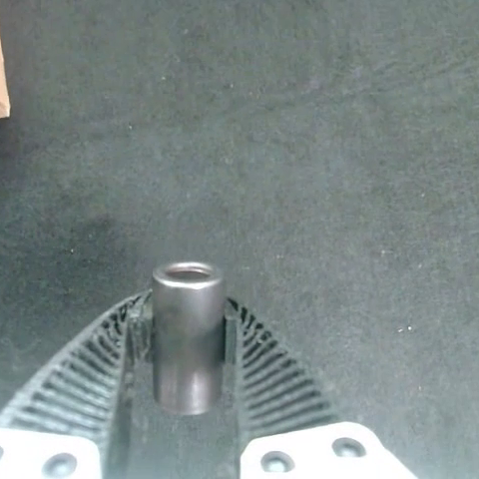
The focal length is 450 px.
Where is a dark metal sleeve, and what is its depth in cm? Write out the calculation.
Pixel: (186, 340)
Endpoints: (152, 338), (224, 338)
Size in pixels = 224 − 152 = 72 px
True size ≈ 1.9 cm
Depth = focal length × true size / size in pixels = 450 × 1.9 / 72 = 11.9 cm
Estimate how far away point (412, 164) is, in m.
0.202
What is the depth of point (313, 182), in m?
0.204
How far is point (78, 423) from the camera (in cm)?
8.4
